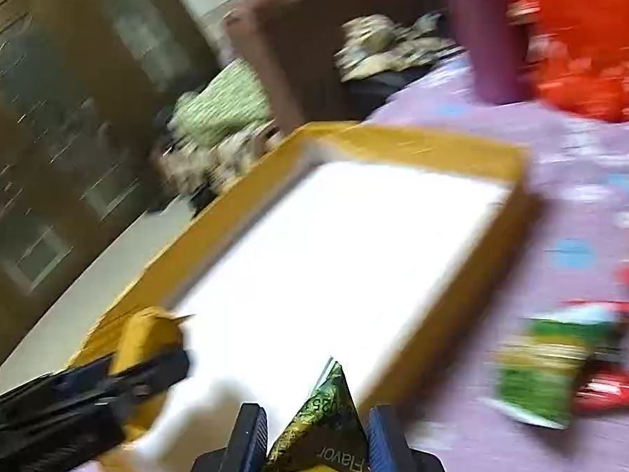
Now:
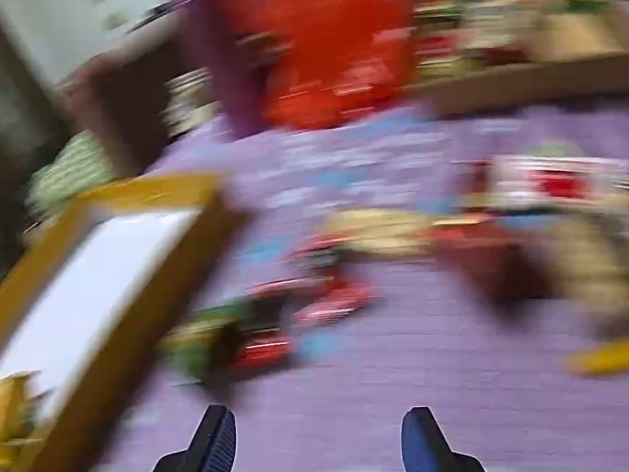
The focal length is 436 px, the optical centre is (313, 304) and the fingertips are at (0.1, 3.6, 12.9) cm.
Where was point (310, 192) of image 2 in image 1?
[613, 196]
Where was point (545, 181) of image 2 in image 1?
out of view
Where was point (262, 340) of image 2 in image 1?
[610, 372]
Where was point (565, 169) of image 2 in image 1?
out of view
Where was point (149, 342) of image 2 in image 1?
[448, 342]
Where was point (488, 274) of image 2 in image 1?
out of view
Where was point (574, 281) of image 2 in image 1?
out of view
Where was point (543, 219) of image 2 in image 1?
out of view
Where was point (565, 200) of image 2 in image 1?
out of view
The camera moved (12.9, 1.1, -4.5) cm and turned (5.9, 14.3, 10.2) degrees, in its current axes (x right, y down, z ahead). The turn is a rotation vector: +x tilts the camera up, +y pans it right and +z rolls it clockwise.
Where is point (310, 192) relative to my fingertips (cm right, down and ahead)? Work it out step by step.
In image 1: (613, 196)
Lens distortion: too large to triangulate
Depth by eye ≈ 33.8 cm
Right of the camera = (x − centre x) × depth / focal length = (310 − 313) × 33.8 / 436 = -0.2 cm
Down from the camera = (y − centre y) × depth / focal length = (192 − 304) × 33.8 / 436 = -8.7 cm
Offset = (right, down, depth) − fingertips = (-0.2, -8.7, 33.8) − (0.1, 3.6, 12.9) = (-0.3, -12.3, 20.9) cm
Would the fingertips close on that exact spot? no
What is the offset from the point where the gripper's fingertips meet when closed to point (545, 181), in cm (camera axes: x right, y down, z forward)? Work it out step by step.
In image 1: out of view, so can't triangulate
Depth by eye ≈ 22.1 cm
Right of the camera ≈ 13.5 cm
Down from the camera ≈ -7.1 cm
Offset = (right, down, depth) − fingertips = (13.5, -7.1, 22.1) − (0.1, 3.6, 12.9) = (13.4, -10.7, 9.2) cm
Would the fingertips close on that exact spot? no
